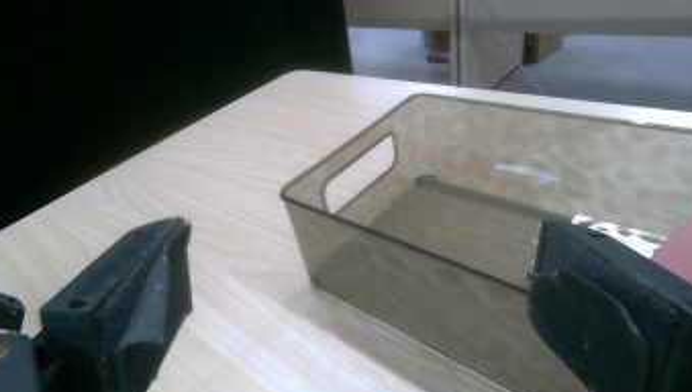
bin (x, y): (456, 219)
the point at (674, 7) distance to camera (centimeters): 134
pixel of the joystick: Not in this picture.
